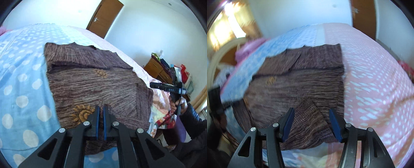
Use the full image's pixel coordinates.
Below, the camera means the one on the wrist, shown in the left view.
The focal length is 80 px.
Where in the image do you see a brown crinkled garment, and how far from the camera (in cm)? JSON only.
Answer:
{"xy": [90, 82], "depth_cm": 20.1}

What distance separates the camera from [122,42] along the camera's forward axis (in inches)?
84.88

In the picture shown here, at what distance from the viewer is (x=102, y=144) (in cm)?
10.6

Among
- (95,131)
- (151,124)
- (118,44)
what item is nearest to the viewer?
(95,131)

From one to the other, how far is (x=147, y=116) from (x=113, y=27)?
305.6 cm

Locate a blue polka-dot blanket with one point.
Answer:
(23, 80)

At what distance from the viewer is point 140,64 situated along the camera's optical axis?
6.380 feet

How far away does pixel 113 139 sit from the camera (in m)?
0.06

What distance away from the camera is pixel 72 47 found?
309 mm

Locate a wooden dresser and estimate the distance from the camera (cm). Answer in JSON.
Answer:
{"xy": [158, 70], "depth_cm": 116.7}

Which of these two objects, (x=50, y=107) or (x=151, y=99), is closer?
(x=50, y=107)

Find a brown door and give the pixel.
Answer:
(103, 18)

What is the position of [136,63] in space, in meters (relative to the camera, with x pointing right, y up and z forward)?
(0.326, 0.224, 0.656)

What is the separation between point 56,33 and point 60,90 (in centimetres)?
54.7

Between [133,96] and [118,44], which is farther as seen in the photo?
[118,44]

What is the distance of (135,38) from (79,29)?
174.8 cm

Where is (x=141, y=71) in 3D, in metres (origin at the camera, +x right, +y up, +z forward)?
(0.315, 0.126, 0.546)

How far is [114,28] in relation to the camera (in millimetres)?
2199

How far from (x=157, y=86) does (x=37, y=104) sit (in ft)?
1.23

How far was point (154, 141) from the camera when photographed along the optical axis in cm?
4.6

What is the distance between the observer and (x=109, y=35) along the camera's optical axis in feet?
8.00
